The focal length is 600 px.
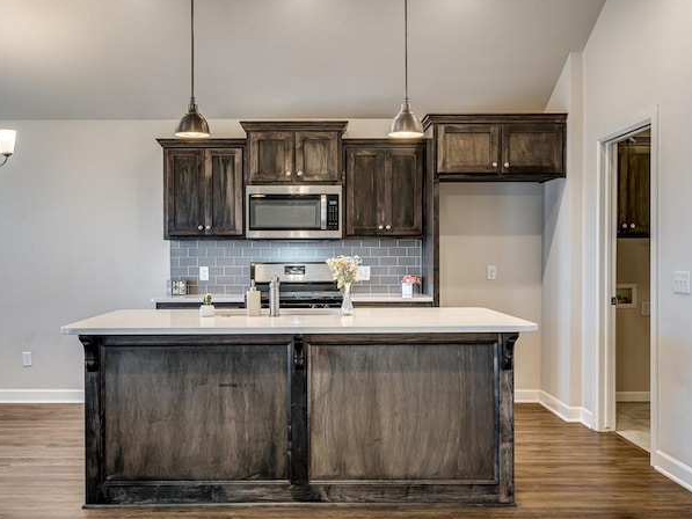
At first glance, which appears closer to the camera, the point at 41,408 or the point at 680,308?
the point at 680,308

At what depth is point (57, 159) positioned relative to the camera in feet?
17.6

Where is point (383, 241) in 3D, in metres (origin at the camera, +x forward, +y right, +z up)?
(5.41, 0.33, 0.16)

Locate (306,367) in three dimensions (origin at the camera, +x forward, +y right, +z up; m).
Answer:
(3.08, -0.20, -0.55)

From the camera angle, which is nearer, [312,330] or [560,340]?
[312,330]

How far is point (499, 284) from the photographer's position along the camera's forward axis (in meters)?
5.31

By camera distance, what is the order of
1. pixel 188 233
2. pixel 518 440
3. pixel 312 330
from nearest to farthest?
pixel 312 330 → pixel 518 440 → pixel 188 233

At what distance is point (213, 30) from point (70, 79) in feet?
4.37

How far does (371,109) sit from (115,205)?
2424 millimetres

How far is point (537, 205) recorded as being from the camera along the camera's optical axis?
5309mm

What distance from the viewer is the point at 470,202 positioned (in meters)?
5.30

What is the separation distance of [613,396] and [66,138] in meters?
5.00

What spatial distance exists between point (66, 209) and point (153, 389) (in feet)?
9.63

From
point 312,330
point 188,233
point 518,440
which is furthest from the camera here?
point 188,233

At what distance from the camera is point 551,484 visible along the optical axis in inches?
132

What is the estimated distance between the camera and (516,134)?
15.7 ft

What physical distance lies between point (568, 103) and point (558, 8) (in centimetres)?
72

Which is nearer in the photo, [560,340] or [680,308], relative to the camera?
[680,308]

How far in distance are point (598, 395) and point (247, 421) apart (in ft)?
8.86

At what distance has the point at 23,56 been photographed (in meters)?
4.78

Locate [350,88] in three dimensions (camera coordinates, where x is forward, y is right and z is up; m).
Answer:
(5.09, 0.04, 1.44)

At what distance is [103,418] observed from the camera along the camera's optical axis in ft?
10.1

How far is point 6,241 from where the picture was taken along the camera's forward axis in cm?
536
